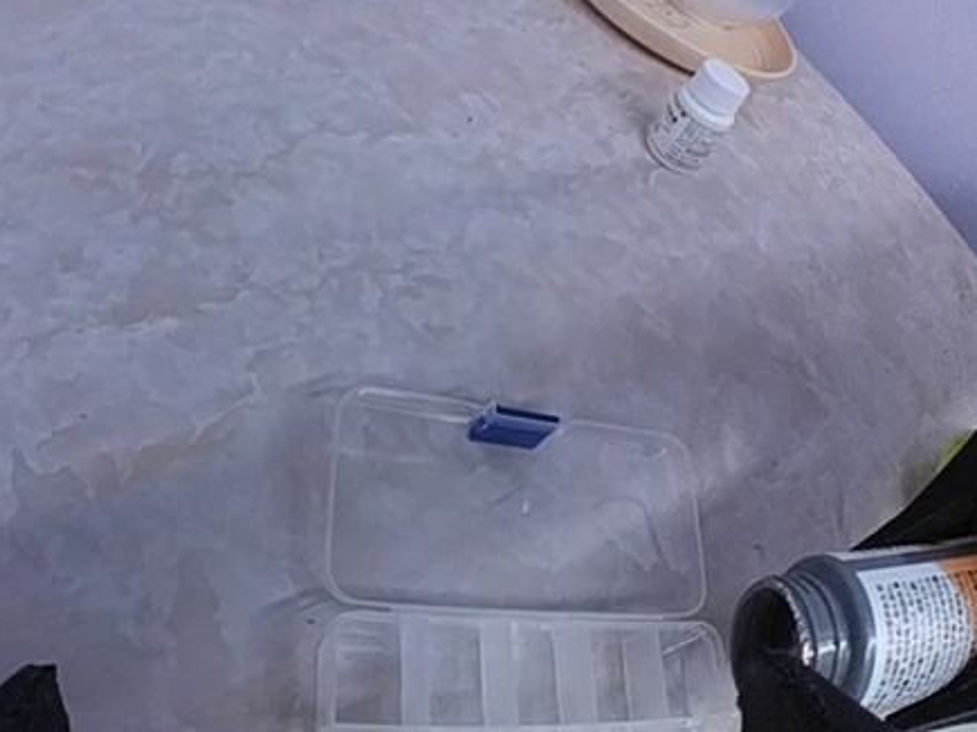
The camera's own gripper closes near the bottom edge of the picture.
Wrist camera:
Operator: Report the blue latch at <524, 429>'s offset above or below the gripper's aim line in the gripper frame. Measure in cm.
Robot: It's 6.1 cm down in the gripper's frame.
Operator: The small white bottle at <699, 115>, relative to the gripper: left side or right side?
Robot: Right.
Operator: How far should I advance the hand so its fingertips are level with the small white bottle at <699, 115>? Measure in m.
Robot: 0.320 m along the approach axis.
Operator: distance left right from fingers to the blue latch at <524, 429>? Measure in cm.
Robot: Roughly 4.3 cm right.
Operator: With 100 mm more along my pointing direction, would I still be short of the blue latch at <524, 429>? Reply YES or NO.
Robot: YES.
